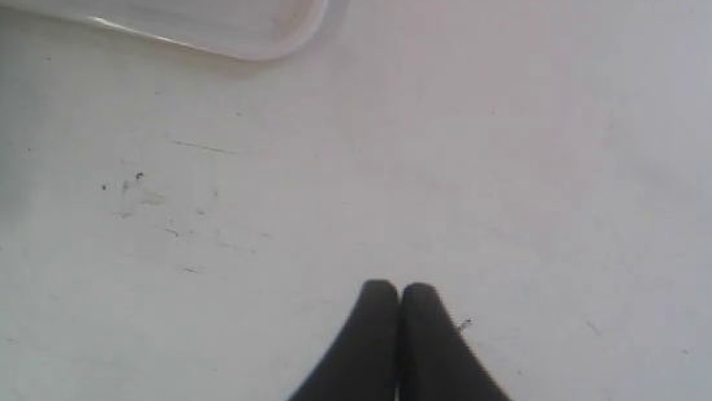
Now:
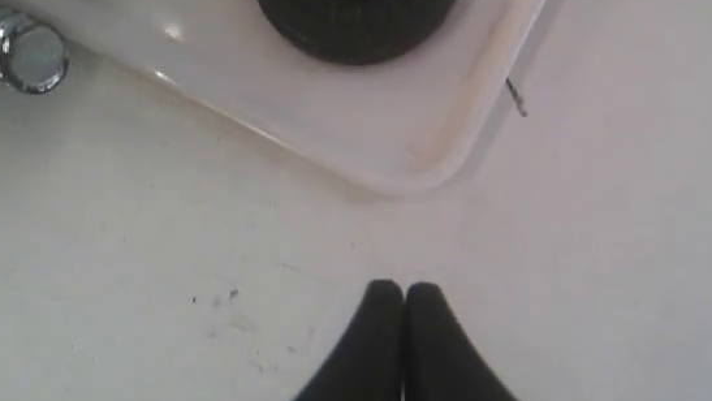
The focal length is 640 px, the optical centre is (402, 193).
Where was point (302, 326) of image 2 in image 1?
[206, 190]
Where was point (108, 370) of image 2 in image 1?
[39, 264]
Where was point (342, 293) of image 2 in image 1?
[236, 156]
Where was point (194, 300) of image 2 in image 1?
[104, 187]
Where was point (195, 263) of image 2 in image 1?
[98, 157]
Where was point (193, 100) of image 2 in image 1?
[66, 16]
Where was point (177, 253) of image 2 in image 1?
[80, 152]
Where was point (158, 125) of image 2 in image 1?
[38, 44]
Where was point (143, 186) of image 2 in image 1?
[37, 100]
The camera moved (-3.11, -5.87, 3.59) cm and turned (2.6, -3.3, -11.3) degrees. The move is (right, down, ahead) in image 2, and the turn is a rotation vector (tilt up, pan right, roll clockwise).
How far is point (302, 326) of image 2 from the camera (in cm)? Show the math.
In image 1: (206, 190)
Lens distortion: small
With the camera's turn undone = (206, 190) rotated by (-2.6, 3.3, 11.3) degrees = (247, 185)
Disparity in y = 185 - 326 = -141 px
Pixels from centre = 185 - 193 = -8 px
Depth = (focal length * move down - pixels from centre * move ahead) / disparity = (640 * (-5.87) - (-8) * 3.59) / (-141) = (-3756.8 - (-28.72)) / (-141) = -3728.08 / (-141) = 26.4 cm
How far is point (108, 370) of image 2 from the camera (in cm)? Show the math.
In image 1: (39, 264)
Lens distortion: small
With the camera's turn undone = (39, 264) rotated by (-2.6, 3.3, 11.3) degrees = (75, 224)
Disparity in y = 224 - 370 = -146 px
Pixels from centre = 224 - 193 = 31 px
Depth = (focal length * move down - pixels from centre * move ahead) / disparity = (640 * (-5.87) - 31 * 3.59) / (-146) = (-3756.8 - 111.29) / (-146) = -3868.09 / (-146) = 26.5 cm
